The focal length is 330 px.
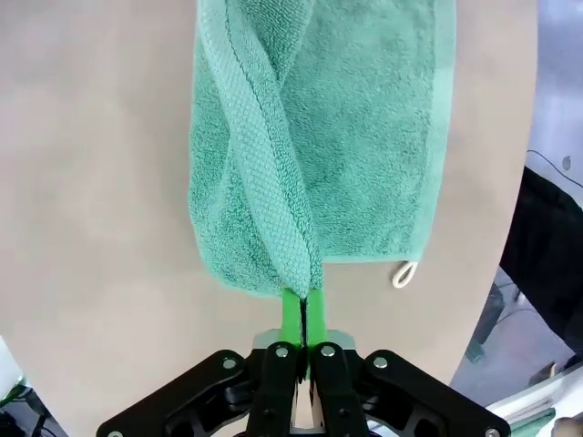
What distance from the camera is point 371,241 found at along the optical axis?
0.274 m

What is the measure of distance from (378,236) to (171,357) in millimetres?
240

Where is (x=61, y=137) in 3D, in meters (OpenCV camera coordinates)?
(-0.184, -0.071, 0.210)

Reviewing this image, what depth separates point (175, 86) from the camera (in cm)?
21.0

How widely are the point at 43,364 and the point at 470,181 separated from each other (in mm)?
525

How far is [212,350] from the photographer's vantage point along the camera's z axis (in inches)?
12.26

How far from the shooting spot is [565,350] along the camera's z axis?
2.030 m

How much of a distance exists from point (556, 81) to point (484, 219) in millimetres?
1506

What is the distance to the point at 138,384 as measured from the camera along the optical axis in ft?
1.066

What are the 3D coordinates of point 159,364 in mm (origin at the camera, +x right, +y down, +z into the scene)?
(-143, 149, 314)

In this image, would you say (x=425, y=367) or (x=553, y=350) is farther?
(x=553, y=350)

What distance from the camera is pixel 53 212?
9.18 inches

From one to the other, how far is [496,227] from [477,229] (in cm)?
2.5

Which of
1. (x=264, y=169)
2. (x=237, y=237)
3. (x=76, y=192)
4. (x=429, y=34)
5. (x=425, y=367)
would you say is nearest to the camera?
(x=264, y=169)

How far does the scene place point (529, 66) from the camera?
0.227 meters

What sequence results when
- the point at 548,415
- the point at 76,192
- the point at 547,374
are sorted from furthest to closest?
the point at 547,374 > the point at 548,415 > the point at 76,192

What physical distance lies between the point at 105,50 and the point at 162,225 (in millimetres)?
146

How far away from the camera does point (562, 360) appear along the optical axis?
2.097 metres

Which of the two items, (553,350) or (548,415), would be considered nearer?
(548,415)

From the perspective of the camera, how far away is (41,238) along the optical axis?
9.48 inches

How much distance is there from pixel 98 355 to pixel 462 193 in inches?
16.12

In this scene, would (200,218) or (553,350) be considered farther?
(553,350)

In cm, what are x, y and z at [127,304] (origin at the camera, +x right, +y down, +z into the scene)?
(-15.6, 7.4, 27.9)
